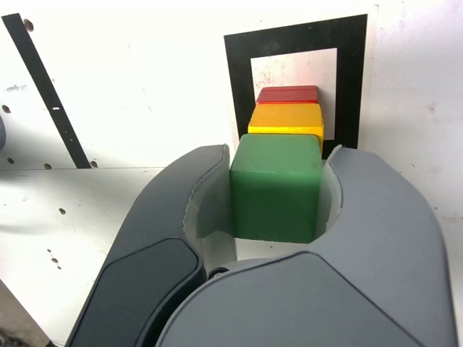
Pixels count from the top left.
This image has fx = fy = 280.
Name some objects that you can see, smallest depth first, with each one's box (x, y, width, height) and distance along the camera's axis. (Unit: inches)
- yellow block: [248, 103, 75, 48], 6.0 in
- red block: [256, 85, 62, 19], 7.5 in

